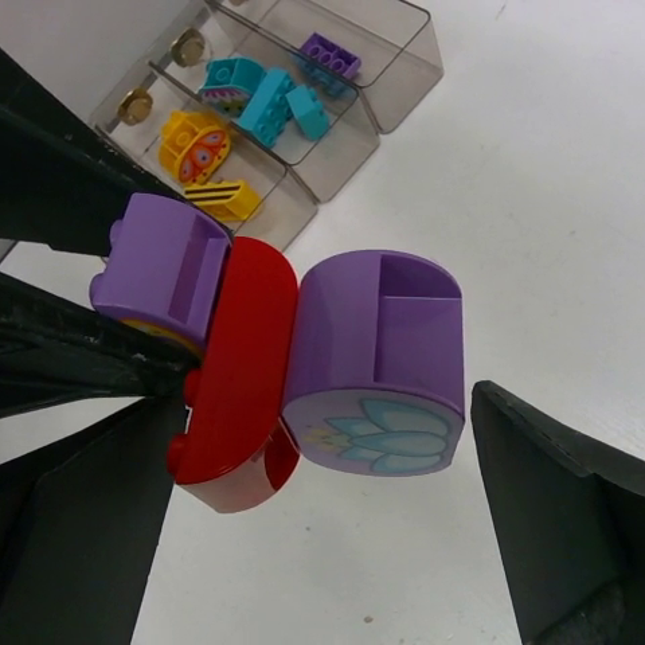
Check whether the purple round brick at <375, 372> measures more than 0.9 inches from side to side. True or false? True.
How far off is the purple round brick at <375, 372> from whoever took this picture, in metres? Estimated at 0.10 metres.
